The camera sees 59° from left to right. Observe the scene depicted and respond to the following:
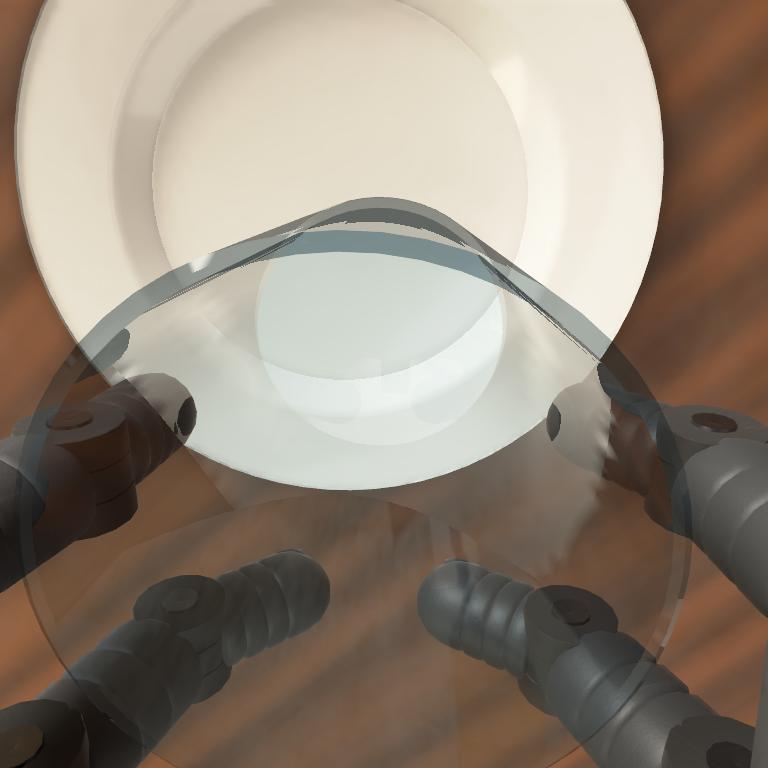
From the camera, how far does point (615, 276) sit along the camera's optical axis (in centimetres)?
30.5

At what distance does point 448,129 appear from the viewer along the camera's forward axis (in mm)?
297

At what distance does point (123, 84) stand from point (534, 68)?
0.561 feet

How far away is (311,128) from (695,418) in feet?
0.786

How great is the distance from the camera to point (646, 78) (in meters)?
0.276

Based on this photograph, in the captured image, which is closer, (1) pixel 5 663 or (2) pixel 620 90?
(2) pixel 620 90

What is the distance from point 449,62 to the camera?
0.943ft

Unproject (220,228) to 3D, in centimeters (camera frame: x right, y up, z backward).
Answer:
(-7.6, 7.2, -31.4)

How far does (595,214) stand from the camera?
29.7cm

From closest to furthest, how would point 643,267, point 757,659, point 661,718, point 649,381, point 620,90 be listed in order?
1. point 661,718
2. point 620,90
3. point 643,267
4. point 649,381
5. point 757,659

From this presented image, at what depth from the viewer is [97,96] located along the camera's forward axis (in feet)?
0.937

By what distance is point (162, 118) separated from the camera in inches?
11.70

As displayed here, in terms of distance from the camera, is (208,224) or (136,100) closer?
(136,100)

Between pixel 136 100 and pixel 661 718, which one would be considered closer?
pixel 661 718

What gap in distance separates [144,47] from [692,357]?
286mm

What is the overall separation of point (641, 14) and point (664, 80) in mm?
28

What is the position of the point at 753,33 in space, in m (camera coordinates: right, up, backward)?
(0.155, 0.147, -0.285)

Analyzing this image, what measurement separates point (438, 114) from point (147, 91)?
12.5 centimetres

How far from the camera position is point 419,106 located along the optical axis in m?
0.294

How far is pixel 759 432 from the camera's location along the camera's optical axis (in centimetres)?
10.2

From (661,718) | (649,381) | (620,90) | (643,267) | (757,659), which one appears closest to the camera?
(661,718)

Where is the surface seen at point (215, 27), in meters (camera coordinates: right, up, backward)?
(-0.070, 0.149, -0.283)

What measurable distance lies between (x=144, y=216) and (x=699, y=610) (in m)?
0.364
